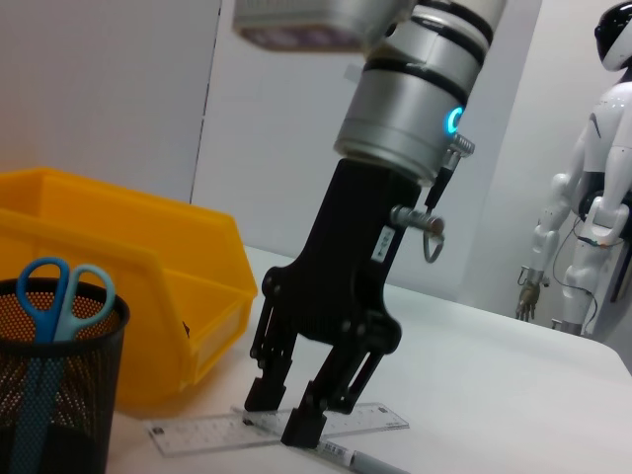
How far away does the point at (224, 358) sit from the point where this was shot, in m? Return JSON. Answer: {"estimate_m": 0.520}
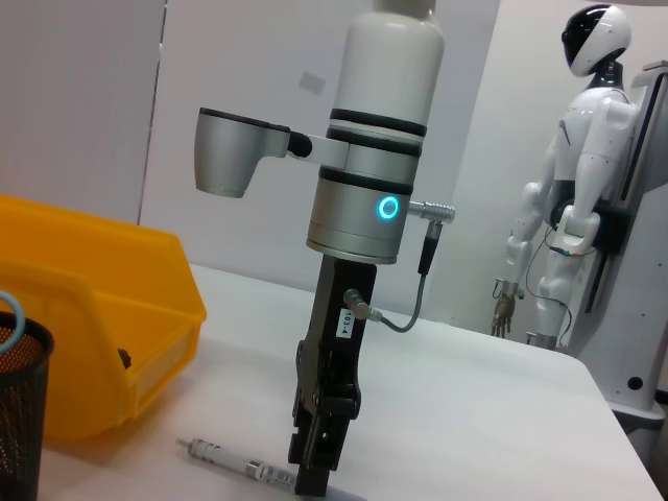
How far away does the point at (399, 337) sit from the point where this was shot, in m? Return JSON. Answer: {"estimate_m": 0.730}
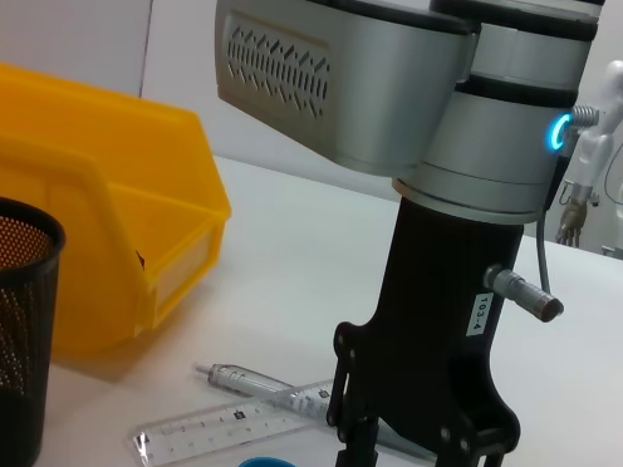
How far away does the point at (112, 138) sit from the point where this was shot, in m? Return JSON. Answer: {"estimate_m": 0.501}
